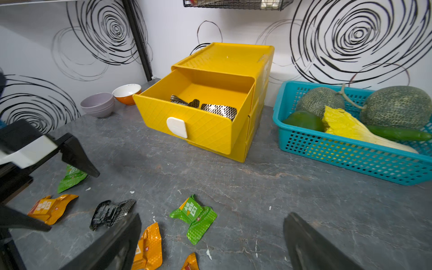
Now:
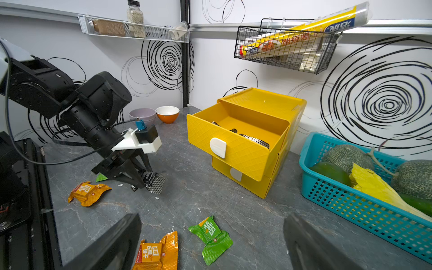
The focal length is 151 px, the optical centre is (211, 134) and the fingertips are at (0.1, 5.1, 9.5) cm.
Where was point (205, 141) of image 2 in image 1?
[163, 122]
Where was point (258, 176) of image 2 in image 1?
[227, 150]
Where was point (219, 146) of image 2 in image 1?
[178, 125]
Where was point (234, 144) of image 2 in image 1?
[194, 119]
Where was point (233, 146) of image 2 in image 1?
[192, 122]
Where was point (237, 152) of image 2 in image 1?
[199, 128]
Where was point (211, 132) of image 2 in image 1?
[166, 111]
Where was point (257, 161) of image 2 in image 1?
[222, 135]
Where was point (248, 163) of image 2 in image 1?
[213, 138]
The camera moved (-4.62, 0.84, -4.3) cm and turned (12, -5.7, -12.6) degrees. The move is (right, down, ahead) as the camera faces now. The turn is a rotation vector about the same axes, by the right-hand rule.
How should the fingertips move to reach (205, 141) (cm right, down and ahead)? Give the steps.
Same point in image 1: (163, 122)
Lens distortion: small
Without the rotation = (163, 122) rotated by (-12, 5.7, 12.6) degrees = (179, 145)
Disparity in x = 179 - 205 = -26 px
Pixels from centre = 179 - 211 = -32 px
Depth = (focal length * move right - pixels from centre * move ahead) / disparity = (151 * (-4.62) - (-32) * (-4.3)) / (-26) = (-697.62 - 137.6) / (-26) = -835.22 / (-26) = 32.1 cm
Right of the camera ~ -1.2 cm
Down from the camera ~ 1.3 cm
Offset = (right, down, depth) - fingertips = (-1.2, 1.3, 32.1) - (0.1, 5.1, 9.5) = (-1.3, -3.8, 22.6) cm
Between the fingers? no
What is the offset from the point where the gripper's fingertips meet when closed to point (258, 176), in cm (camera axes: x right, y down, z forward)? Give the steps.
Same point in image 1: (227, 150)
Lens distortion: small
Without the rotation = (227, 150) rotated by (-12, 5.7, 12.6) degrees = (236, 189)
Disparity in x = 236 - 258 = -22 px
Pixels from centre = 236 - 211 = 25 px
Depth = (focal length * move right - pixels from centre * move ahead) / disparity = (151 * (-4.62) - 25 * (-4.3)) / (-22) = (-697.62 - (-107.5)) / (-22) = -590.12 / (-22) = 26.8 cm
Right of the camera ~ 8.3 cm
Down from the camera ~ 7.0 cm
Offset = (right, down, depth) - fingertips = (8.3, 7.0, 26.8) - (0.1, 5.1, 9.5) = (8.2, 1.9, 17.3) cm
Between the fingers? no
